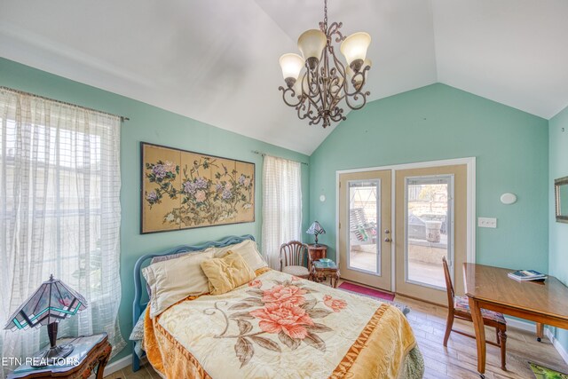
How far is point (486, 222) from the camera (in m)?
2.654
